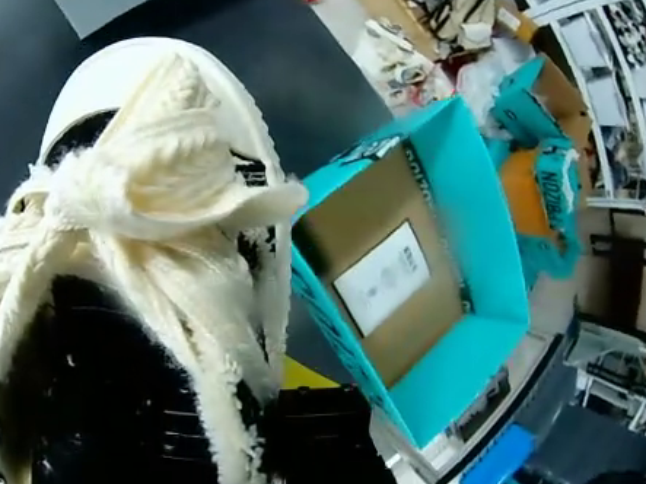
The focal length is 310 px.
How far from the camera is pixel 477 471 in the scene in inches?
31.75

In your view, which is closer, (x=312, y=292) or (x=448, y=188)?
(x=312, y=292)

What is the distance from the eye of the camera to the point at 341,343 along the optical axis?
352 millimetres

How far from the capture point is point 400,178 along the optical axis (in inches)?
18.90

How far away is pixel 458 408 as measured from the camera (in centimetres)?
40.4

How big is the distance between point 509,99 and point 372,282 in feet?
4.632

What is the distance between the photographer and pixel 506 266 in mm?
433

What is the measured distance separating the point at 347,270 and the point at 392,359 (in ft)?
0.636

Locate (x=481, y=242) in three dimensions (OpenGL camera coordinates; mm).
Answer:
(260, 0, -453)

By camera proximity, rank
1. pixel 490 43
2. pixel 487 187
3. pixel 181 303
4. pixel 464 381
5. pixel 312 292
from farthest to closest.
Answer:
pixel 490 43 > pixel 464 381 > pixel 487 187 > pixel 312 292 > pixel 181 303

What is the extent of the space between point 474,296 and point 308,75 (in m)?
0.477

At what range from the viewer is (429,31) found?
1.328 meters

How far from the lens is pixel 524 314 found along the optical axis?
0.449 meters

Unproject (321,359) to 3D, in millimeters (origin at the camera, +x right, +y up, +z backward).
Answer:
(2, -183, -460)

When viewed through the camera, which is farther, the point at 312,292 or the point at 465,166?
the point at 465,166

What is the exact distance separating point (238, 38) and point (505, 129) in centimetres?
155.8

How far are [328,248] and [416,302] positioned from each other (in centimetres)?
19.9

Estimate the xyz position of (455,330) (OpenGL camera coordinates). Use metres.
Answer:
(0.269, -0.170, -0.555)

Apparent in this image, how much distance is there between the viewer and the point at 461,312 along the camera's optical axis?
0.569 meters

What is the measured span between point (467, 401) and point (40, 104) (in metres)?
0.782

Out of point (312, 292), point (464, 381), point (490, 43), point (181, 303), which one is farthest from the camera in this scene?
point (490, 43)

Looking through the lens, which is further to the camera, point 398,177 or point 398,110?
point 398,110

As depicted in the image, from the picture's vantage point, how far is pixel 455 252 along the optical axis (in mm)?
512
